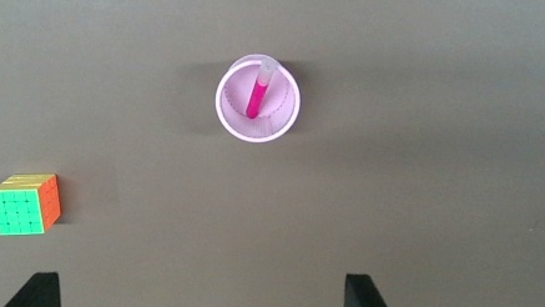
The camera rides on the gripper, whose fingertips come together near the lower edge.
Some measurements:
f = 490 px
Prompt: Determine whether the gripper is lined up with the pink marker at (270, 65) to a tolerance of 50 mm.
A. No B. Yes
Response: A.

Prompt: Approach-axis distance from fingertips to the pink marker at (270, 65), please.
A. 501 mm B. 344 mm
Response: B.

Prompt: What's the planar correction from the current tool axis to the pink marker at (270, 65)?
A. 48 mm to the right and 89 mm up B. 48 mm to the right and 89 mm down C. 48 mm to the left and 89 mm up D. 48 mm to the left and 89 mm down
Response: A.

